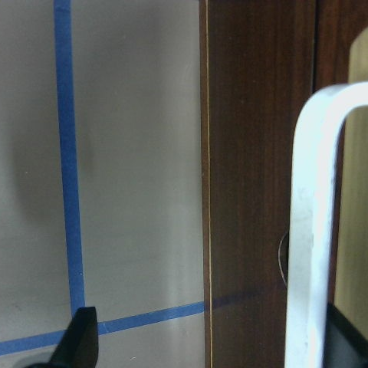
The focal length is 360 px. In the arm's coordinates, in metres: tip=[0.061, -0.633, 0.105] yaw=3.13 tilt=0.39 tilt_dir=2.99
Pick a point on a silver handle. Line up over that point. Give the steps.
Silver handle: pixel (310, 230)
Where the gripper would land: (135, 240)
Gap right in the picture ≈ 0.018 m
Gap up in the picture ≈ 0.049 m
Picture right, in the arm's axes = (cos(yaw), sin(yaw)) = (cos(3.13), sin(3.13)) = (-1.000, 0.012)
Picture up, in the arm's axes = (-sin(yaw), cos(yaw)) = (-0.012, -1.000)
Move = gap right × picture right + gap up × picture up = 0.018 × (-1.000, 0.012) + 0.049 × (-0.012, -1.000) = (-0.019, -0.049) m
Target = tip + move = (0.061, -0.633) + (-0.019, -0.049) = (0.042, -0.682) m
Length of the move = √((-0.019)² + (-0.049)²) = 0.053 m
Lined up already (within 0.02 m)? 0.053 ≥ 0.02, so no
